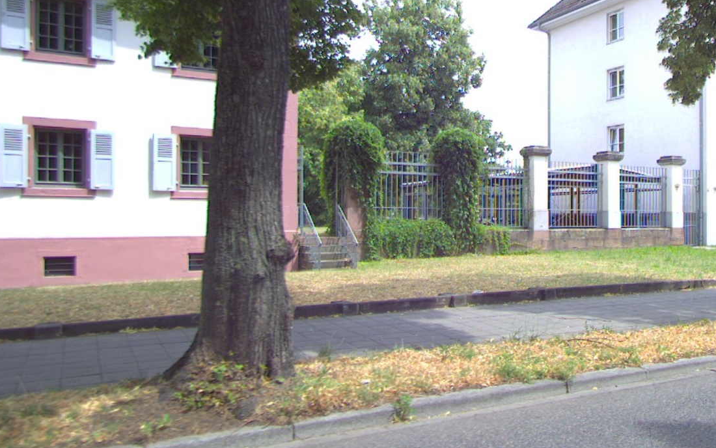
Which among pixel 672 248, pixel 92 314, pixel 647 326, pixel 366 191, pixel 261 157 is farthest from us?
pixel 672 248

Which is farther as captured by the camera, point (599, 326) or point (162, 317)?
point (162, 317)

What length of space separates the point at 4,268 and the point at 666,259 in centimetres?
1625

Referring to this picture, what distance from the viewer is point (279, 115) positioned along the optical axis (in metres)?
5.17

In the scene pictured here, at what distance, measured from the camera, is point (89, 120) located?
53.9 ft

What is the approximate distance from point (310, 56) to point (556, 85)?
2573cm

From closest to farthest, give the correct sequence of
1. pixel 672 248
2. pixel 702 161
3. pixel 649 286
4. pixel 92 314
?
pixel 92 314 < pixel 649 286 < pixel 672 248 < pixel 702 161

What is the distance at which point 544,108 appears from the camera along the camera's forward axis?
34.3 meters

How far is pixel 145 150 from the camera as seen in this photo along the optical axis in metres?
16.9

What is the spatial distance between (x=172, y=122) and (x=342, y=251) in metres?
5.36

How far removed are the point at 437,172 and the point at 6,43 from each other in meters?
11.5

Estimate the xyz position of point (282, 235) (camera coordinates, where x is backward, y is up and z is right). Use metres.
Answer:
(-5.10, -0.08, -0.55)

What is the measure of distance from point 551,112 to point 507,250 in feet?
53.2

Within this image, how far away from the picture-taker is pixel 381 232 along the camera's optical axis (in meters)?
19.1

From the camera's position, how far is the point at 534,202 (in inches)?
842

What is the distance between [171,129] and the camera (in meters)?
17.1

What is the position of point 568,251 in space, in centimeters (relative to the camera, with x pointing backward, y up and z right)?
(-1964, -84, 670)

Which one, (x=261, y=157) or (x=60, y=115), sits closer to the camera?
(x=261, y=157)

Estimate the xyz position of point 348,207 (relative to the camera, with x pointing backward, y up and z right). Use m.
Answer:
(-18.78, 0.46, -0.20)

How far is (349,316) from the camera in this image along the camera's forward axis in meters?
8.25

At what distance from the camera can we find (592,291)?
1056 cm

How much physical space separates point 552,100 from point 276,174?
103ft
